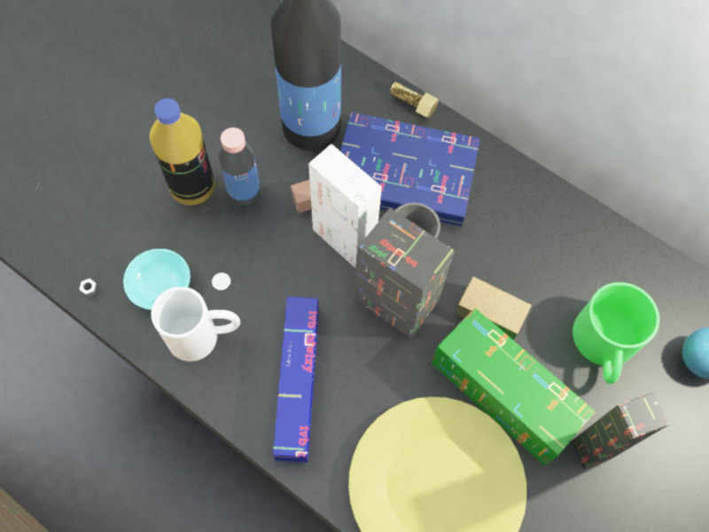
The plate seen at (437, 472) — depth? Answer: 101.0 cm
What's the camera's distance to point (406, 210)? Answer: 107.0 cm
How far does the camera sit from point (533, 28)? Answer: 113.7 cm
Under 260 cm from the camera, point (498, 293)? Answer: yes
Tell me the distance from the viewpoint to the coin seen at (221, 281). Answer: 111.0 cm
Distance of the bottle seen at (238, 168) from the lens? Answer: 106.8 cm
What's the z-distance of point (543, 378) from the camera? Answer: 99.0 cm
